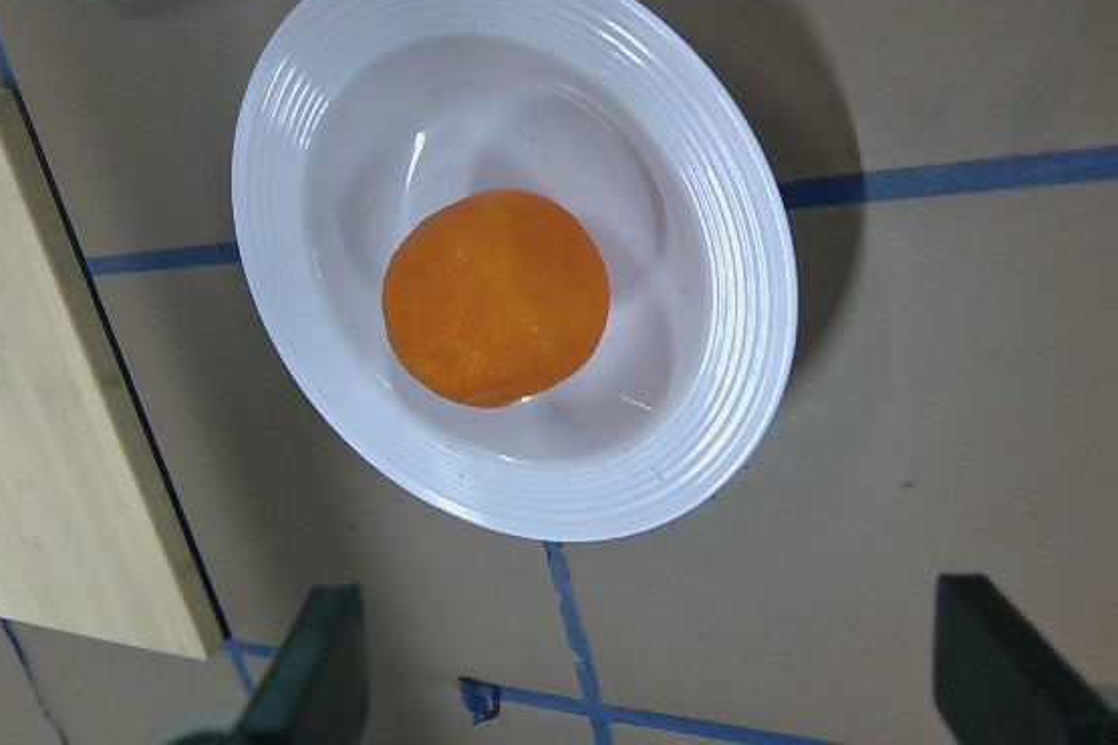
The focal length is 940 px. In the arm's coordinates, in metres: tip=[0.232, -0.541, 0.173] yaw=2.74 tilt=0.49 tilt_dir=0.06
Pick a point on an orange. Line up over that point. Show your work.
Orange: pixel (496, 290)
Going straight down, the gripper lands at: (835, 280)
Error right in the image ≈ -0.091 m
Error up in the image ≈ 0.007 m
Image right, in the arm's axes = (cos(yaw), sin(yaw)) = (cos(2.74), sin(2.74)) = (-0.920, 0.391)
Image up, in the arm's axes = (-sin(yaw), cos(yaw)) = (-0.391, -0.920)
Move = error right × image right + error up × image up = -0.091 × (-0.920, 0.391) + 0.007 × (-0.391, -0.920) = (0.081, -0.042) m
New position = tip + move = (0.232, -0.541) + (0.081, -0.042) = (0.313, -0.583) m
Distance to move = √(0.081² + (-0.042)²) = 0.091 m
Lined up to begin with (within 0.02 m)? 0.091 ≥ 0.02, so no
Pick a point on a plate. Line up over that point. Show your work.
Plate: pixel (446, 71)
Going straight down, the gripper lands at: (835, 280)
Error right in the image ≈ -0.132 m
Error up in the image ≈ 0.067 m
Image right, in the arm's axes = (cos(yaw), sin(yaw)) = (cos(2.74), sin(2.74)) = (-0.920, 0.391)
Image up, in the arm's axes = (-sin(yaw), cos(yaw)) = (-0.391, -0.920)
Move = error right × image right + error up × image up = -0.132 × (-0.920, 0.391) + 0.067 × (-0.391, -0.920) = (0.095, -0.113) m
New position = tip + move = (0.232, -0.541) + (0.095, -0.113) = (0.327, -0.654) m
Distance to move = √(0.095² + (-0.113)²) = 0.148 m
Lined up to begin with (within 0.02 m)? 0.148 ≥ 0.02, so no
